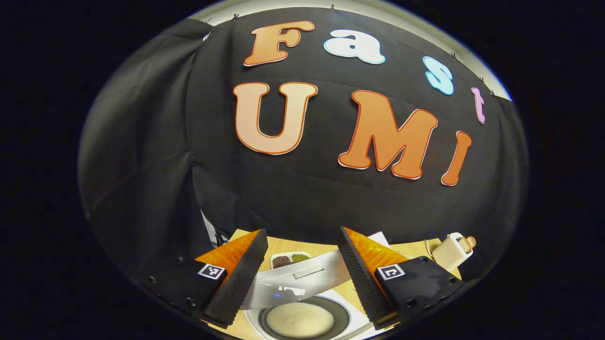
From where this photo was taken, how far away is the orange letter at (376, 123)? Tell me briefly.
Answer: It's roughly 431 mm from the lens.
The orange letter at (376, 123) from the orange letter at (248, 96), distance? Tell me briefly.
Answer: I'd say 467 mm.
